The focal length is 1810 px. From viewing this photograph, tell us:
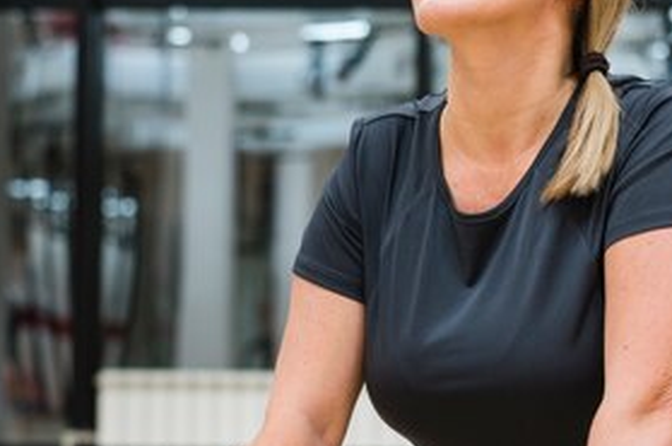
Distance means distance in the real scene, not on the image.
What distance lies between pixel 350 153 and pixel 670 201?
1.23 ft

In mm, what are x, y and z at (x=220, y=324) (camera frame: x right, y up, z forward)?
(-463, -407, 7307)

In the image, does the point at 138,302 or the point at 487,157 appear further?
the point at 138,302

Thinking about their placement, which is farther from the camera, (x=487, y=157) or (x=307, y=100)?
(x=307, y=100)

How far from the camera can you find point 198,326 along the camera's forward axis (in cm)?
731

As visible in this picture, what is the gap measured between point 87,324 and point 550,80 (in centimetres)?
580

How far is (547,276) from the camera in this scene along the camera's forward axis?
62.1 inches

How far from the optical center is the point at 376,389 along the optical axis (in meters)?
1.66

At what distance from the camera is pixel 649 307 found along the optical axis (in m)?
1.48

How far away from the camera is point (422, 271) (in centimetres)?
164

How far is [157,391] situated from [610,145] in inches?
221

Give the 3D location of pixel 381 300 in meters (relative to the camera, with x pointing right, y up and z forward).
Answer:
(0.04, -0.07, 1.67)

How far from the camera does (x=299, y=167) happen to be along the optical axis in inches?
286

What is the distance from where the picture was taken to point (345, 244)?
1732mm

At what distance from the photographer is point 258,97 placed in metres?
7.32

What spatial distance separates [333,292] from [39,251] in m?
5.83

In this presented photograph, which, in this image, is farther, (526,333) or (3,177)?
(3,177)

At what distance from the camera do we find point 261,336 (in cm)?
731

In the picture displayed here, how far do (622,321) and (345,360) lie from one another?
1.07 feet

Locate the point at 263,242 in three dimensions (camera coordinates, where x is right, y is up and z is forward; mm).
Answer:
(-287, -78, 7267)

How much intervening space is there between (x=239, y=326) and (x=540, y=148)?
5.72 metres
